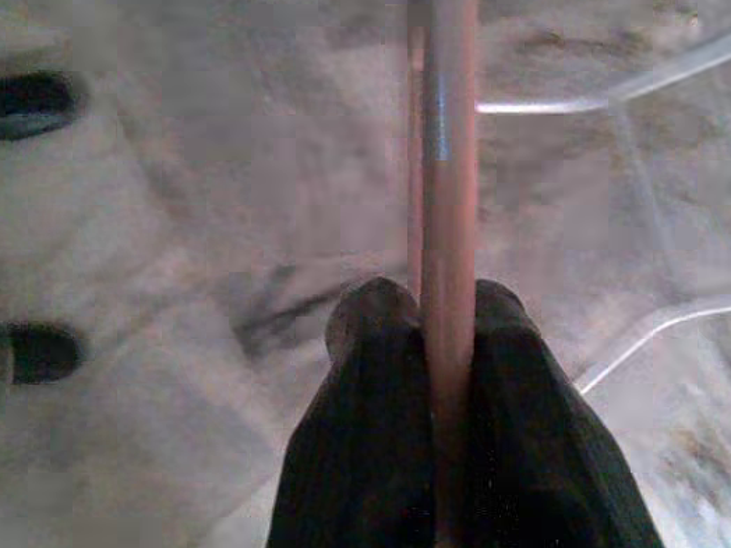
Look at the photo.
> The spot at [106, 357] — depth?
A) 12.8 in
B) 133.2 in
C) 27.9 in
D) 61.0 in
C
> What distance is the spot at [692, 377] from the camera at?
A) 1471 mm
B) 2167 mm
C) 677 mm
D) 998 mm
D
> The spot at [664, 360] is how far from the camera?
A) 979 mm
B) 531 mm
A
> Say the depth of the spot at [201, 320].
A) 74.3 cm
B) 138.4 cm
A
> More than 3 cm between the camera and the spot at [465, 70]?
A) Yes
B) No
A
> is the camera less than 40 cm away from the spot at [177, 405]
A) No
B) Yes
A
